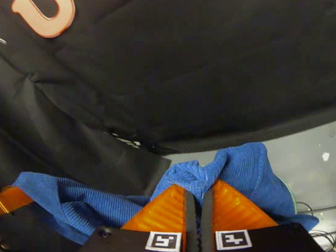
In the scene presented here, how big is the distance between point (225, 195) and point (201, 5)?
601mm

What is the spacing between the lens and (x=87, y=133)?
41.44 inches

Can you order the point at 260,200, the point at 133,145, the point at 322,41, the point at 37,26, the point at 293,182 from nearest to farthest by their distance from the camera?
the point at 260,200 → the point at 322,41 → the point at 37,26 → the point at 293,182 → the point at 133,145

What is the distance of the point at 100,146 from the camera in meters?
1.073

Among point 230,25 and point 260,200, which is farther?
point 230,25

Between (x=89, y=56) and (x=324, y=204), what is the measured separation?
1.192 meters

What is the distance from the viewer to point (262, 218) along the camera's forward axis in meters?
0.093

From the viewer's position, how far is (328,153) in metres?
0.664

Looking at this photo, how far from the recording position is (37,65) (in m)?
0.765

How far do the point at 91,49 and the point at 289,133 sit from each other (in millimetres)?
1006

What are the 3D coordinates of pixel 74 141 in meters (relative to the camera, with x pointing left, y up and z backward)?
(0.533, -0.119, -1.025)

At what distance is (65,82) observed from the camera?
0.834 metres

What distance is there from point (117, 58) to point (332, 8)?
84.5 centimetres

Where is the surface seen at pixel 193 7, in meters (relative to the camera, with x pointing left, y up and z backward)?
(-0.070, 0.413, -0.499)

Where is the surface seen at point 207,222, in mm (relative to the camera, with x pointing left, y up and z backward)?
(-19, -63, -97)

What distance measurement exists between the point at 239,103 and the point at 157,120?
0.406 m

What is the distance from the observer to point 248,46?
0.573 m

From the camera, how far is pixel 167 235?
0.274 feet

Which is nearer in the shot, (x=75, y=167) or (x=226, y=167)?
(x=226, y=167)

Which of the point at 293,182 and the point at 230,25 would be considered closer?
the point at 230,25

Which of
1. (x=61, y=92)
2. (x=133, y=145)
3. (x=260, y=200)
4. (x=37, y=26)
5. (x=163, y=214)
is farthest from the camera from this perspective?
(x=133, y=145)

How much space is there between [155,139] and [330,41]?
39.96 inches

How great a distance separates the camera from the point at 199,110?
2.814ft
